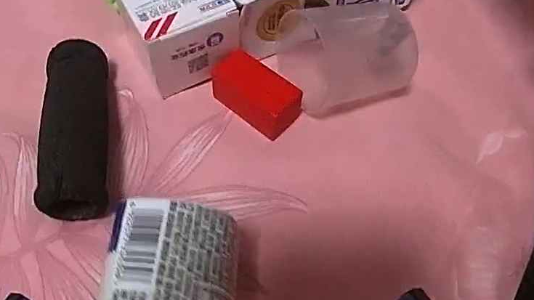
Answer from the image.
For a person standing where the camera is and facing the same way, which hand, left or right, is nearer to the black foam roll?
Left
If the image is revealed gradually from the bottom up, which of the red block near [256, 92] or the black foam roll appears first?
The black foam roll
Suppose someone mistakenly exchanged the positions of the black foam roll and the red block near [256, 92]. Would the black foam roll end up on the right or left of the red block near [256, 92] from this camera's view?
Right
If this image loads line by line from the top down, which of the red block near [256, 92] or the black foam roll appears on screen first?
The red block
